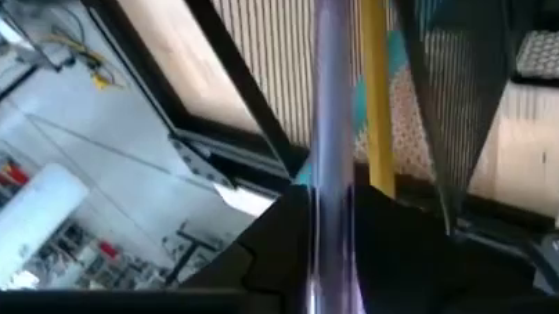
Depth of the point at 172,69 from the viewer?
365 millimeters
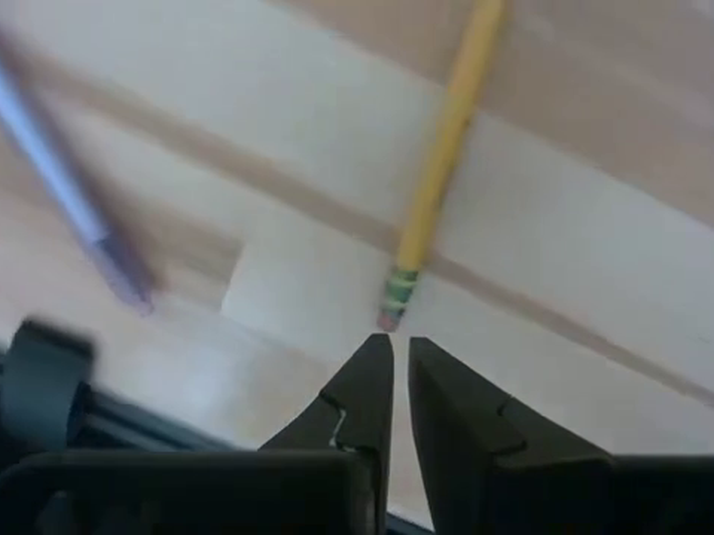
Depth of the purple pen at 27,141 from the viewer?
129 millimeters
